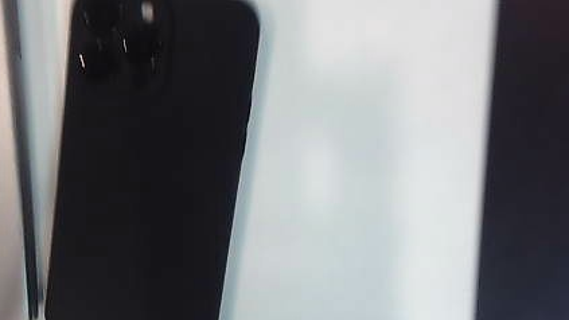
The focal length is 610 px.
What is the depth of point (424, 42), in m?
0.242
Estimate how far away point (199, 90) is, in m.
0.243
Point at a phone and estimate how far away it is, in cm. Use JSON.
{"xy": [162, 59], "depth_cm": 24.3}
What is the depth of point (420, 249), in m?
0.258
